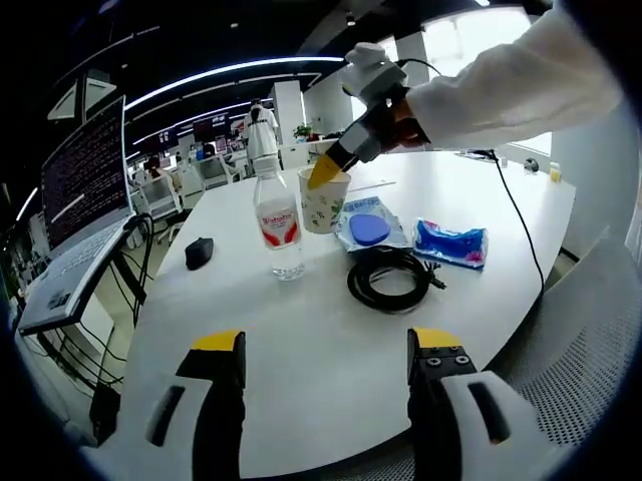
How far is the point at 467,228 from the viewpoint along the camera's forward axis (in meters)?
0.378

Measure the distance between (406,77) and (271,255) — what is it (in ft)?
0.951

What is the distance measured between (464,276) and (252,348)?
30.6 cm

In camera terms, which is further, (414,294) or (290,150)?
(290,150)

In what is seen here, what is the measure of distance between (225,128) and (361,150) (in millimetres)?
3435

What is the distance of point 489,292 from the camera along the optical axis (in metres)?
0.227

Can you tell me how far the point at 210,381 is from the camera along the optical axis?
58mm

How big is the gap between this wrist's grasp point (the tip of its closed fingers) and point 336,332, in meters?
0.113

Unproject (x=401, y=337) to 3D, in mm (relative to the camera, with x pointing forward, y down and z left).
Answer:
(203, 107, -82)

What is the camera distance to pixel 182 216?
250.3 cm

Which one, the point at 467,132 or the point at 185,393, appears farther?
the point at 467,132

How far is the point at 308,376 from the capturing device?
6.95 inches

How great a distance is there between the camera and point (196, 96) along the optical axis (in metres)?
3.671

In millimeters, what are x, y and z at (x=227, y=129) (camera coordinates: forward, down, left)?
(2759, -1733, 1580)

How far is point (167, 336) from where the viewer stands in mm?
215

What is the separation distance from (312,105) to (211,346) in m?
7.233

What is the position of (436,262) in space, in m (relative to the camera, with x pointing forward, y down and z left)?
(0.304, 0.037, -0.175)

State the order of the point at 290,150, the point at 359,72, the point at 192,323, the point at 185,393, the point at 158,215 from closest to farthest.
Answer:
the point at 185,393, the point at 359,72, the point at 192,323, the point at 158,215, the point at 290,150

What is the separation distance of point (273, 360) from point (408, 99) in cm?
30.9

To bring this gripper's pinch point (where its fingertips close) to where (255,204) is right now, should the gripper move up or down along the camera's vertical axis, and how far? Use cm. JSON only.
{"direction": "up", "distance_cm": 9.4}

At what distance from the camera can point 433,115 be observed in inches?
6.36

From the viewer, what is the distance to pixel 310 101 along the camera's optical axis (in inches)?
231.54

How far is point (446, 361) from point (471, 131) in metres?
0.199

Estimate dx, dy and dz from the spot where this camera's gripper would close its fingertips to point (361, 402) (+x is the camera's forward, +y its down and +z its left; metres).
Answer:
(0.022, 0.096, -0.034)

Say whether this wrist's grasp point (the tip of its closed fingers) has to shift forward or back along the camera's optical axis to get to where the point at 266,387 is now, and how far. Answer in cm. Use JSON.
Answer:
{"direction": "forward", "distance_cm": 4.2}

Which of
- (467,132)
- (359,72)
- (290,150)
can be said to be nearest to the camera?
(467,132)
